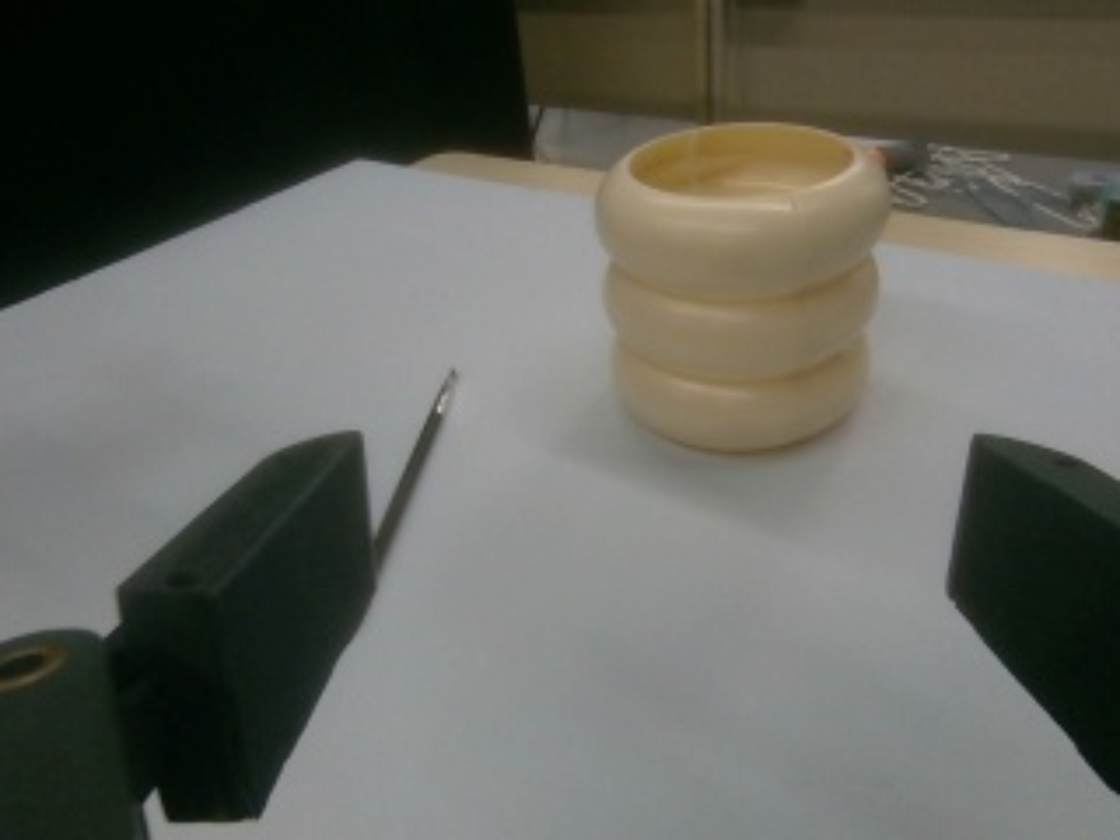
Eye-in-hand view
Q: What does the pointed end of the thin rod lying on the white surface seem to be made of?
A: It seems to be made of shiny metal.
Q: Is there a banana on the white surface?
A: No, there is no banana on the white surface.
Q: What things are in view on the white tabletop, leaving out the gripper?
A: A cream ringed container and a thin dark pointed rod
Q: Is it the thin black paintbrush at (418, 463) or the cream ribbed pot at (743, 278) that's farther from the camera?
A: thin black paintbrush
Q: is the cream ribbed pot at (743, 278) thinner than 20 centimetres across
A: yep
